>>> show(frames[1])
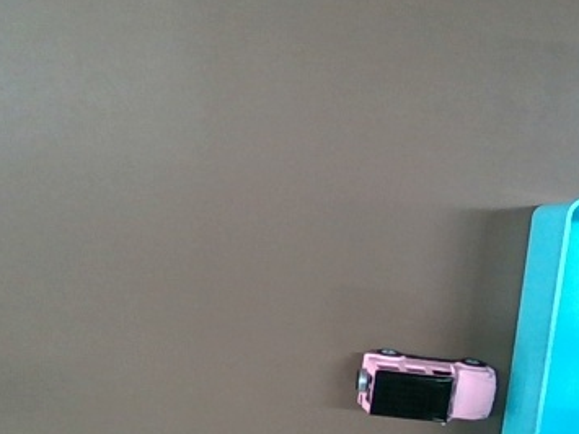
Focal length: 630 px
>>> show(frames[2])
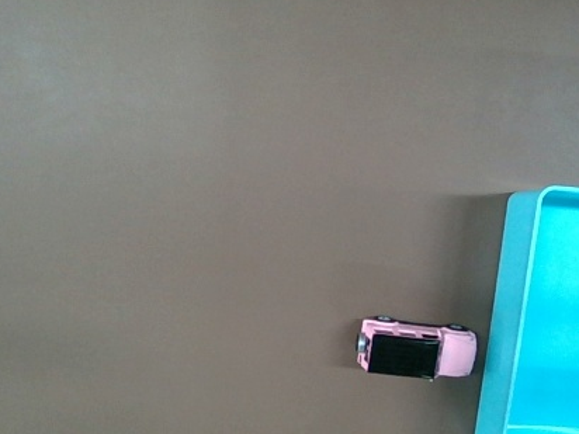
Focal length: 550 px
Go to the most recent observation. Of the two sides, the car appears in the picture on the right.
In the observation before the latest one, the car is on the right.
